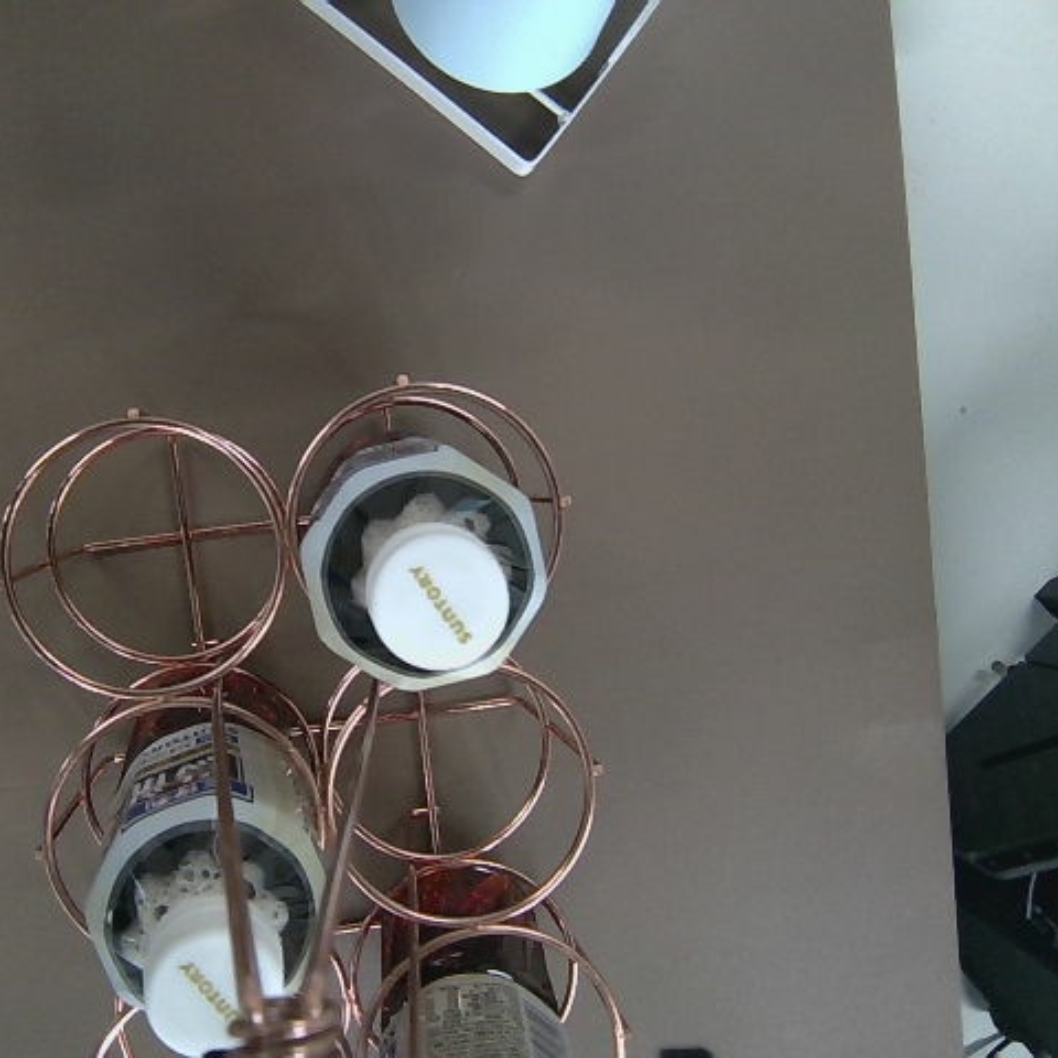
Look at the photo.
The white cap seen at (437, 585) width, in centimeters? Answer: About 3.3 centimetres across.
